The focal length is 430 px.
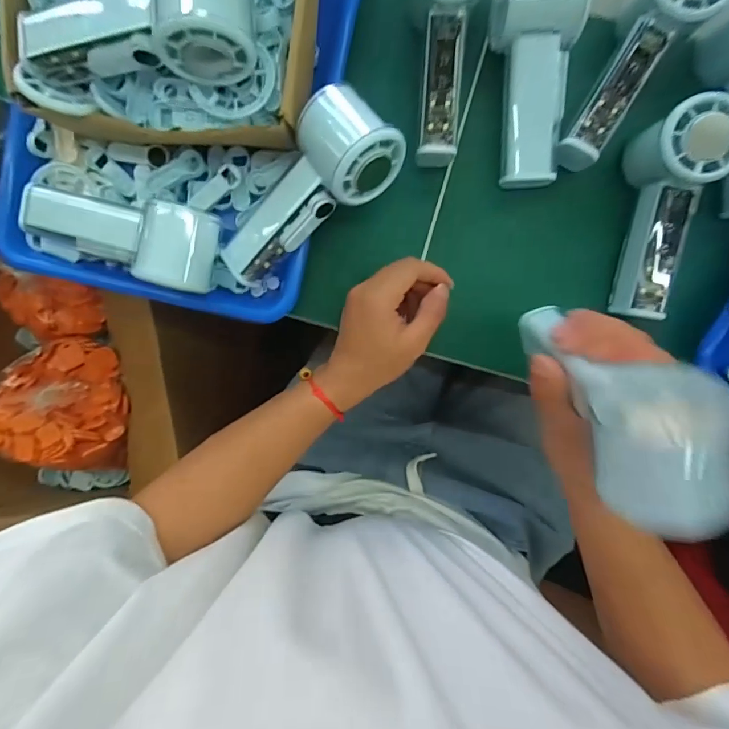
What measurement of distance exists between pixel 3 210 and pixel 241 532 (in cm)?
31.7

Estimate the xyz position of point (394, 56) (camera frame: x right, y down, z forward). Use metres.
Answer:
(0.025, -0.266, 0.362)

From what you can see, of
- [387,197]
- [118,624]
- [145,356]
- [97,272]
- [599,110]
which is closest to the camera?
[118,624]

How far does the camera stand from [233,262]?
0.32 m

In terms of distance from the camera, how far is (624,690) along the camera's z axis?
24.2 cm

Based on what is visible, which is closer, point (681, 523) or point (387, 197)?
point (681, 523)

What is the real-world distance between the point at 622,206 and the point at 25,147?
1.589ft

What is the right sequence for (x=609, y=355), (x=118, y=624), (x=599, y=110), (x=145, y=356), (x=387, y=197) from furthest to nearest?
(x=145, y=356) → (x=387, y=197) → (x=599, y=110) → (x=609, y=355) → (x=118, y=624)

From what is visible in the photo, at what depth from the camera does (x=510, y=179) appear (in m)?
0.33

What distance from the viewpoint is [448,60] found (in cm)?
30.6

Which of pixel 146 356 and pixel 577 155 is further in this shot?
pixel 146 356

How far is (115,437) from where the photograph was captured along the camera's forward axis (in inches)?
25.31

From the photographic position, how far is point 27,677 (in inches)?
6.78

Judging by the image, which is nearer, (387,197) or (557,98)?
(557,98)

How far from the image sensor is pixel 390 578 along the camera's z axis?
270mm

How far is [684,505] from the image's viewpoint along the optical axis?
0.21m

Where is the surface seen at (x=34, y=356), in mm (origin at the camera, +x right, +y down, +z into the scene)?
(-484, -12, 611)

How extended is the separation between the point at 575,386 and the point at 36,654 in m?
0.29

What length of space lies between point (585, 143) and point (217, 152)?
0.28 meters

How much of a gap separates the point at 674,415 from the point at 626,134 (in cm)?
26.2

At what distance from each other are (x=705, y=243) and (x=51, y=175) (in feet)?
1.77

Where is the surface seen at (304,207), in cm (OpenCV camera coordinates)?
(-4.3, -11.2, 30.0)

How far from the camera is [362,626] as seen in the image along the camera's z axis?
0.21 meters
